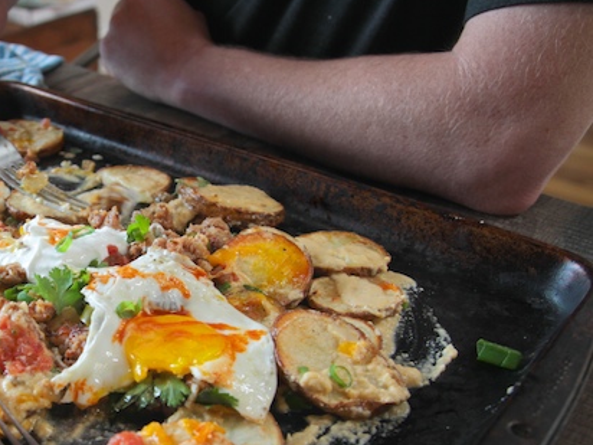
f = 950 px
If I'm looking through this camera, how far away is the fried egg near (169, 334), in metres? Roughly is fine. Roughly 0.41 m.
